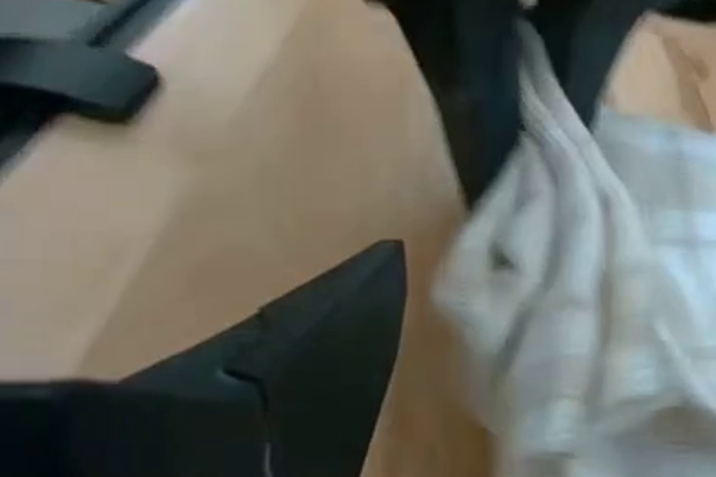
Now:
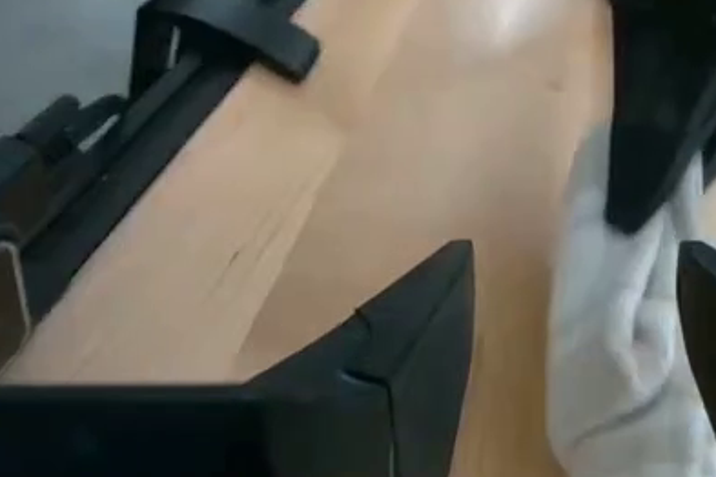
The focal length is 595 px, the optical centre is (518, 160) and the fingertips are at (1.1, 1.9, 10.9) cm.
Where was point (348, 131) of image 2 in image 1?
[199, 167]
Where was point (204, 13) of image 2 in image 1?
out of view
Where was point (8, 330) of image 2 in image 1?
out of view
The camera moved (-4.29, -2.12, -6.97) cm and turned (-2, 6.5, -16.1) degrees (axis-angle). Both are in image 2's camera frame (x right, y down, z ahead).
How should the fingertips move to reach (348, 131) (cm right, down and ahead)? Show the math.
Match in image 1: (199, 167)
Lens distortion: small
Corrected for the turn = (199, 167) rotated by (2, -6.5, 16.1) degrees = (120, 41)
Parallax in x = 120 - 348 = -228 px
Pixels from centre = 120 - 518 = -398 px
Depth = (focal length * move right - pixels from centre * move ahead) / parallax = (595 * (-4.29) - (-398) * (-6.97)) / (-228) = (-2552.55 - 2774.06) / (-228) = -5326.61 / (-228) = 23.4 cm
Right of the camera = (x - centre x) * depth / focal length = (348 - 518) * 23.4 / 595 = -6.7 cm
Down from the camera = (y - centre y) * depth / focal length = (131 - 160) * 23.4 / 595 = -1.1 cm
From the fingertips = (right, down, depth) - fingertips = (-6.7, -1.1, 23.4) - (1.1, 1.9, 10.9) = (-7.8, -3.0, 12.5) cm
Between the fingers? no
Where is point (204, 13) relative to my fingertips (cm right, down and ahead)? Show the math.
Match in image 1: out of view, so can't triangulate
Depth: about 22.2 cm
Right of the camera = (x - centre x) * depth / focal length = (204 - 518) * 22.2 / 595 = -11.7 cm
Down from the camera = (y - centre y) * depth / focal length = (13 - 160) * 22.2 / 595 = -5.5 cm
From the fingertips = (right, down, depth) - fingertips = (-11.7, -5.5, 22.2) - (1.1, 1.9, 10.9) = (-12.8, -7.4, 11.3) cm
Between the fingers? no
